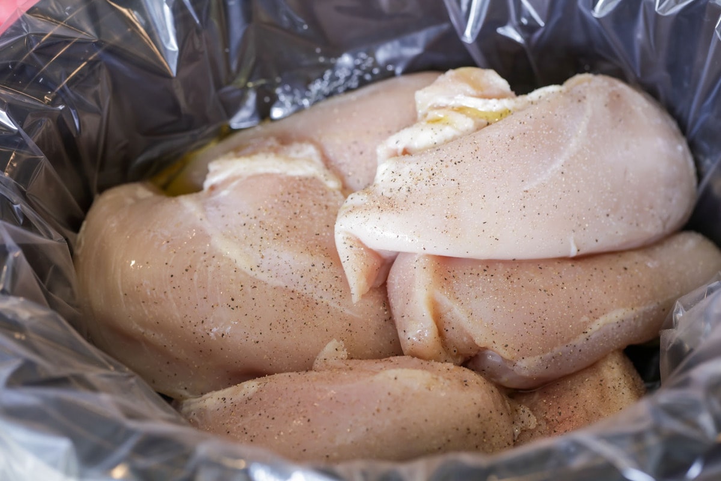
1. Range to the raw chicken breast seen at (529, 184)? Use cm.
Looks like 39.6 centimetres.
